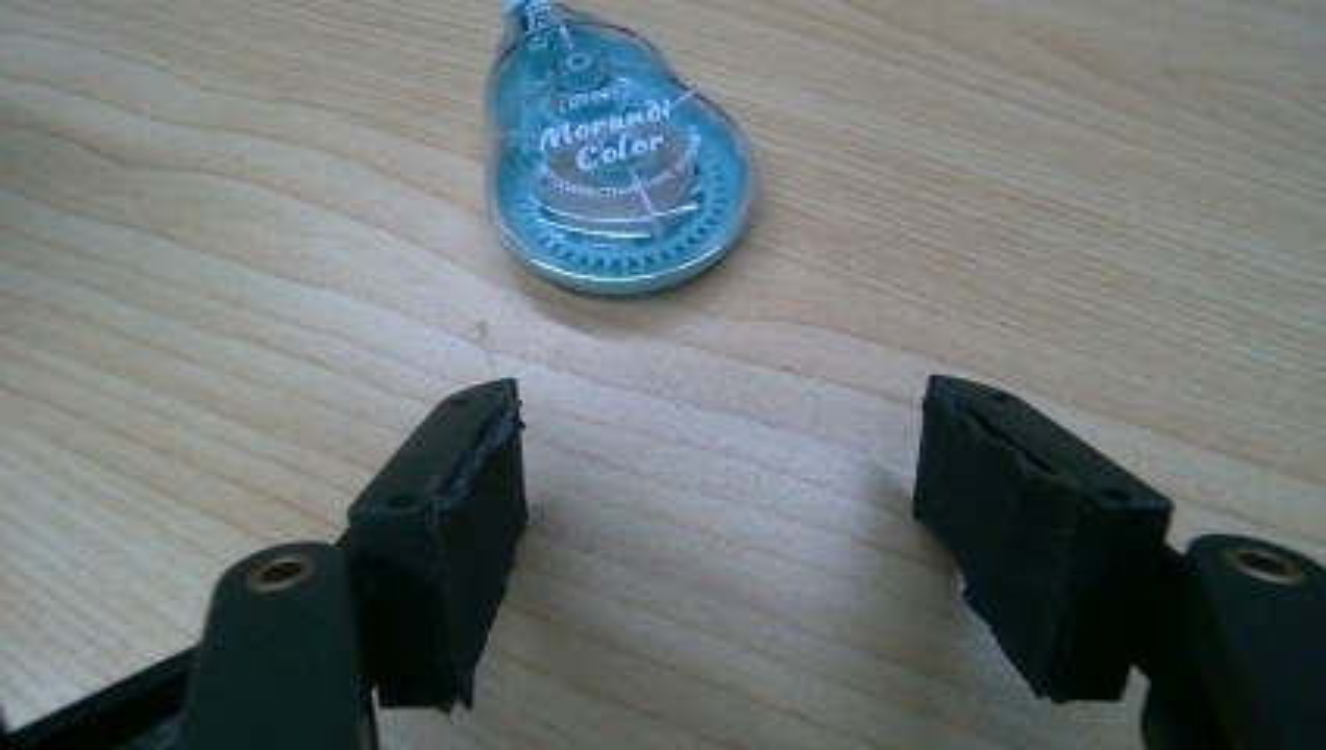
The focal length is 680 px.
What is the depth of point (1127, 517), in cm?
6.1
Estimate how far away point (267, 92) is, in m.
0.16
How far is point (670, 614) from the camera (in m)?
0.10
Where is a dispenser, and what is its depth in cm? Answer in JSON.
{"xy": [623, 173], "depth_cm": 12.5}
